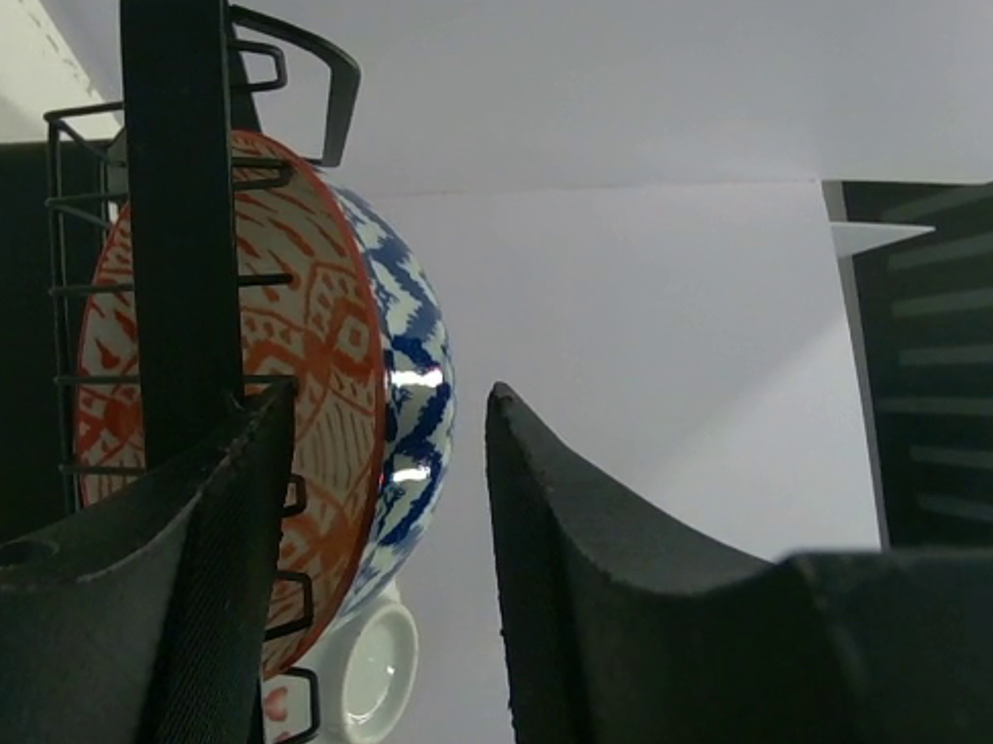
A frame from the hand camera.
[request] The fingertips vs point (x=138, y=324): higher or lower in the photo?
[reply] lower
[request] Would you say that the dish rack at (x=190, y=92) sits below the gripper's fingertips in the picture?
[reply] no
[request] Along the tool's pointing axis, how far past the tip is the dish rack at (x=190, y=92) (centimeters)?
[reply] 4.3 cm
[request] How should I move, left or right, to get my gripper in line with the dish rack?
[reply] left
